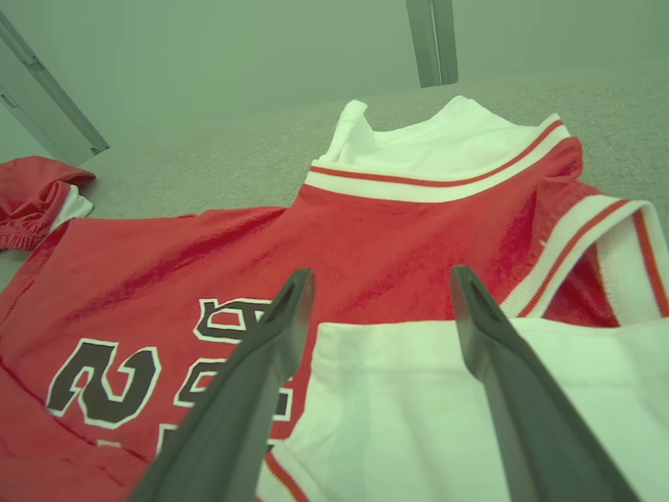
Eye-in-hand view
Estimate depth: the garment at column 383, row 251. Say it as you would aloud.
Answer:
Seventeen centimetres
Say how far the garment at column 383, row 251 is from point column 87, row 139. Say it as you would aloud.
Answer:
One hundred twenty-four centimetres
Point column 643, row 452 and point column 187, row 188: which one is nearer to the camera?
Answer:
Point column 643, row 452
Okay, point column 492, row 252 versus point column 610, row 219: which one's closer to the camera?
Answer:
Point column 610, row 219
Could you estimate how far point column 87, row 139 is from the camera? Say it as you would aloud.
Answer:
One hundred eight centimetres
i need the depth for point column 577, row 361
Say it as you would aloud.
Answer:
Ten centimetres
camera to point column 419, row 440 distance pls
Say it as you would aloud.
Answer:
Eleven centimetres
